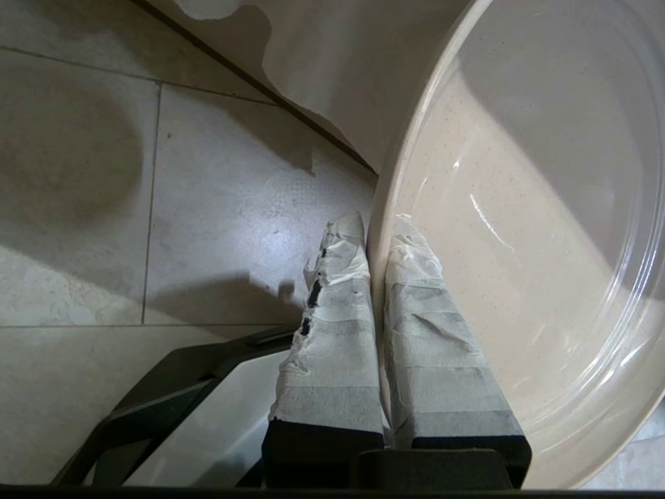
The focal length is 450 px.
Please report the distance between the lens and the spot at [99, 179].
57.1 cm.
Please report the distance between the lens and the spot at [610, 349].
19.8 cm.
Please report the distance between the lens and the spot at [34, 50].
52.5 cm.
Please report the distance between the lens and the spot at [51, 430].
57.7 cm.
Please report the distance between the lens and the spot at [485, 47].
14.9 cm.
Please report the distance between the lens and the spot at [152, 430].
41.7 cm.
